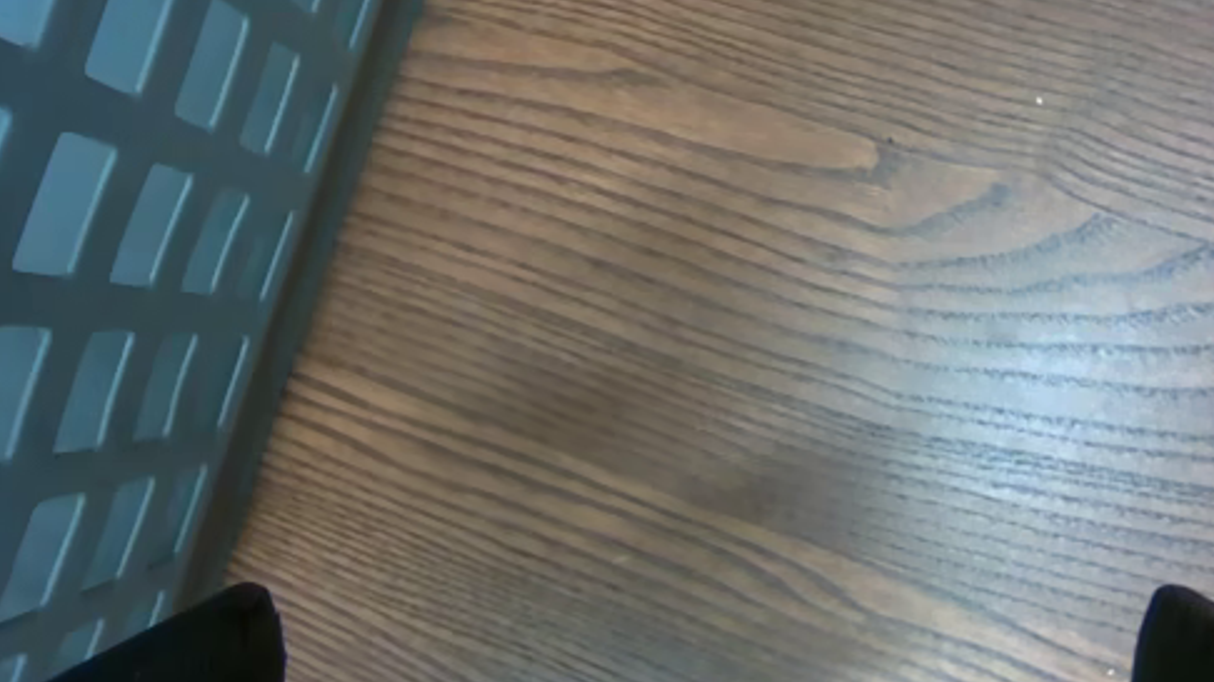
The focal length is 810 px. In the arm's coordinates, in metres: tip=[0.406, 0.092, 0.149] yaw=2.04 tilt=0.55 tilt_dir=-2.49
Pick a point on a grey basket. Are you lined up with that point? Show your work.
Grey basket: at (151, 38)
Spot straight below the gripper: (747, 495)
Offset right in the image ≈ -0.108 m
Offset up in the image ≈ 0.095 m
Image right, in the arm's axes = (cos(yaw), sin(yaw)) = (cos(2.04), sin(2.04)) = (-0.452, 0.892)
Image up, in the arm's axes = (-sin(yaw), cos(yaw)) = (-0.892, -0.452)
Move = offset right × image right + offset up × image up = -0.108 × (-0.452, 0.892) + 0.095 × (-0.892, -0.452) = (-0.036, -0.139) m
Target = tip + move = (0.406, 0.092) + (-0.036, -0.139) = (0.370, -0.047) m
Distance to move = √((-0.036)² + (-0.139)²) = 0.144 m
Lined up (within 0.02 m)? 0.144 ≥ 0.02, so no
